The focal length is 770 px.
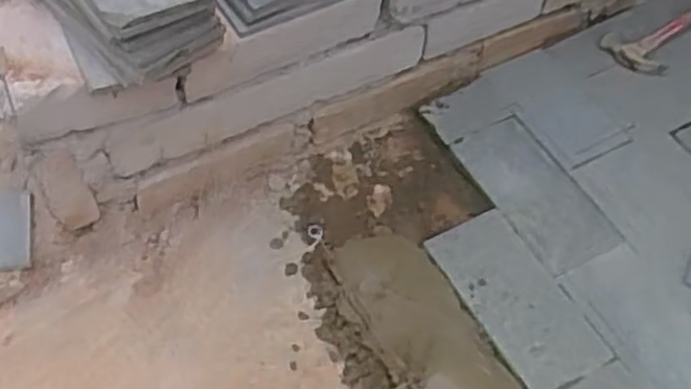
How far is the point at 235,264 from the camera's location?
1.37 meters

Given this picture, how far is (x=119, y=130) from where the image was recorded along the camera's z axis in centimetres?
112.8

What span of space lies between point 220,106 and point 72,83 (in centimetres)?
26.5

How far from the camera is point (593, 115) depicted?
148.2cm

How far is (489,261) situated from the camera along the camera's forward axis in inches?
52.76

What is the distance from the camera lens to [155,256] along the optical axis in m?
1.36

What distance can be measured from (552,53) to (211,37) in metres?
0.78

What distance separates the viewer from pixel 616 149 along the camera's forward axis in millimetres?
1457

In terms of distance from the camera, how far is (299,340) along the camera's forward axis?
1.31 meters

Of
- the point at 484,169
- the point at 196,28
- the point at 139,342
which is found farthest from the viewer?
the point at 484,169

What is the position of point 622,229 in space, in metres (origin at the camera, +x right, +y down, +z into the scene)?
(0.453, 0.054, 1.376)

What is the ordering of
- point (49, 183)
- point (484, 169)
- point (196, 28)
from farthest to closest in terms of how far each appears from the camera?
1. point (484, 169)
2. point (49, 183)
3. point (196, 28)

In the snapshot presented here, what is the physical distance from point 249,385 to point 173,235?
0.30 m

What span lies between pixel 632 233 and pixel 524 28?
42.4 cm

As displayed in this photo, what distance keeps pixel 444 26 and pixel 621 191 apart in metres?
0.41

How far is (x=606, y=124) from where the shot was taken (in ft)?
4.85

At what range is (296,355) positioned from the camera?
1.30m

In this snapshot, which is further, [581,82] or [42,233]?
[581,82]

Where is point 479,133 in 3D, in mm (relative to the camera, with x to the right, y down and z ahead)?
(244, -116, 1481)

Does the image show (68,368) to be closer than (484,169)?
Yes

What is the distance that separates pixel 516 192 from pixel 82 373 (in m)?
0.81

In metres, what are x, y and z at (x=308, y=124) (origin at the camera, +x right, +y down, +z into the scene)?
(-0.068, -0.127, 1.398)
